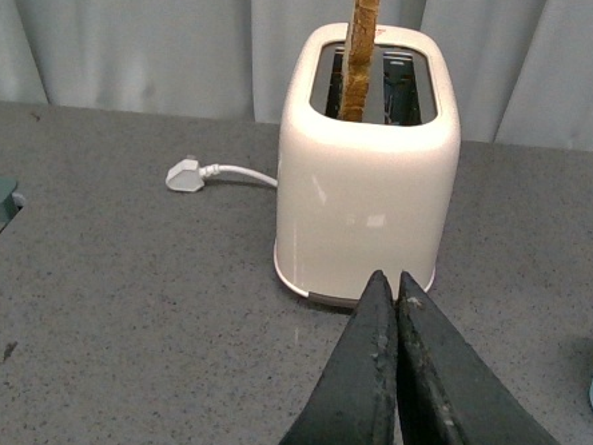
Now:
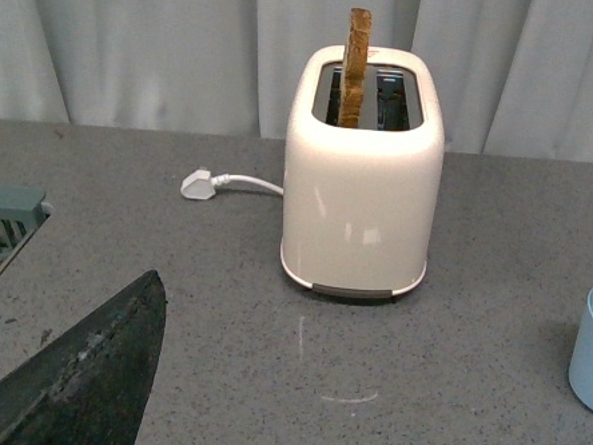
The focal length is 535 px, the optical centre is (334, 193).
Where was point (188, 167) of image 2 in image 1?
[175, 155]
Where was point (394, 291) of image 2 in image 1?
hidden
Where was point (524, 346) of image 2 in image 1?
[543, 365]
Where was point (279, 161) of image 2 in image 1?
[274, 150]
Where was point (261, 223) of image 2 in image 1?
[253, 219]
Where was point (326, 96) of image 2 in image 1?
[326, 82]
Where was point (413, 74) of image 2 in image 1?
[424, 57]
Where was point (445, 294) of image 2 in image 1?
[455, 303]
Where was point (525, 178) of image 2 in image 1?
[540, 170]
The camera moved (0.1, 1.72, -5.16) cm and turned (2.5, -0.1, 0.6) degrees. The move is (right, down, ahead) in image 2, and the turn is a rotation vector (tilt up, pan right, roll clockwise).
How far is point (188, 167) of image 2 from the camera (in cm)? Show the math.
Same point in image 1: (175, 155)
Lens distortion: small
Corrected for the turn = (175, 155) rotated by (-2.5, 0.1, -0.6) degrees = (176, 180)
Parallax in y = 180 - 167 = 13 px
Pixels from centre = 180 - 193 = -13 px
Depth = (focal length * move down - pixels from centre * move ahead) / parallax = (535 * 1.72 - (-13) * (-5.16)) / 13 = (920.2 - 67.08) / 13 = 853.12 / 13 = 65.6 cm
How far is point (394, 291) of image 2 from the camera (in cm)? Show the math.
Same point in image 1: hidden, so can't triangulate
Depth ~ 47.4 cm
